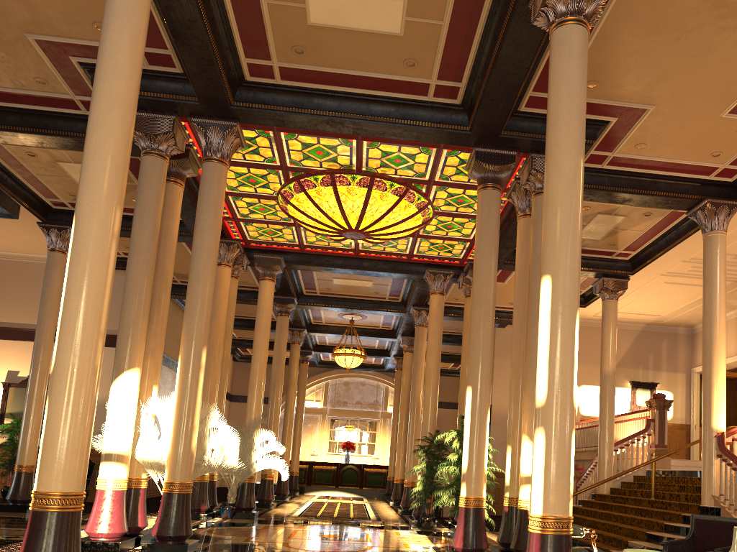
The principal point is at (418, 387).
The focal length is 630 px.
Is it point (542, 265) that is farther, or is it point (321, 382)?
point (321, 382)

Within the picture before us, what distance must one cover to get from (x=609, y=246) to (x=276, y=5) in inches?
345

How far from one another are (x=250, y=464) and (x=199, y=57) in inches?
321

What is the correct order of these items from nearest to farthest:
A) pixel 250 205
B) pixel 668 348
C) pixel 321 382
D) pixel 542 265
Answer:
1. pixel 542 265
2. pixel 250 205
3. pixel 668 348
4. pixel 321 382

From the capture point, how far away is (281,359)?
1748 cm

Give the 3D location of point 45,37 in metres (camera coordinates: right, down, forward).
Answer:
(-4.57, -4.25, 7.58)

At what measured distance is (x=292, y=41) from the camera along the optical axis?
24.4 feet

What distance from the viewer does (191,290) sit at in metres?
8.45

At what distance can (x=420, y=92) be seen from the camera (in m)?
8.29

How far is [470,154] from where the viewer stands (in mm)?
9186

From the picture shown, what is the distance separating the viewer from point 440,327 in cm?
1455

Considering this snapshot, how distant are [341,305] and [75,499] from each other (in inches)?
557

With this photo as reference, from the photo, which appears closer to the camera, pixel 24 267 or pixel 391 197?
pixel 391 197

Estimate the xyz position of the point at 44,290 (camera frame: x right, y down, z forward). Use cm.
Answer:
(-771, -201, 1289)

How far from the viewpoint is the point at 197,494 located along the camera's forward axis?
1267 centimetres

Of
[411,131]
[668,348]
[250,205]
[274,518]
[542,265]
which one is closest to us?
[542,265]

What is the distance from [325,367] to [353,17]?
23.6 m

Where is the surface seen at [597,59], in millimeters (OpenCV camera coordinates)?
(2090, -3916, 7459)

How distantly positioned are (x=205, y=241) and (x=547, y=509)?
19.9ft

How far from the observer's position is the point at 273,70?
7.98 meters

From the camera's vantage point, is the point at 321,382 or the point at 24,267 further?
the point at 321,382

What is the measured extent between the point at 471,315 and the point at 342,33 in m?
3.89

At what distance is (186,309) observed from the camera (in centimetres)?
845
